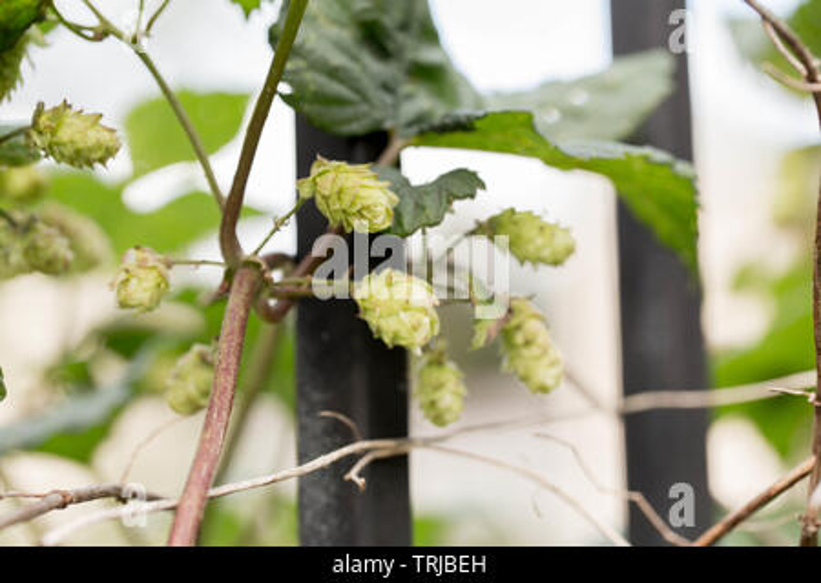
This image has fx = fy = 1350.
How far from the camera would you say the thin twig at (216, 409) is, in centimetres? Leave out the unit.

36.4

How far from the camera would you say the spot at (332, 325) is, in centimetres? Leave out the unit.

47.3

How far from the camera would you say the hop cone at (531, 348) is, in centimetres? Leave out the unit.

44.5

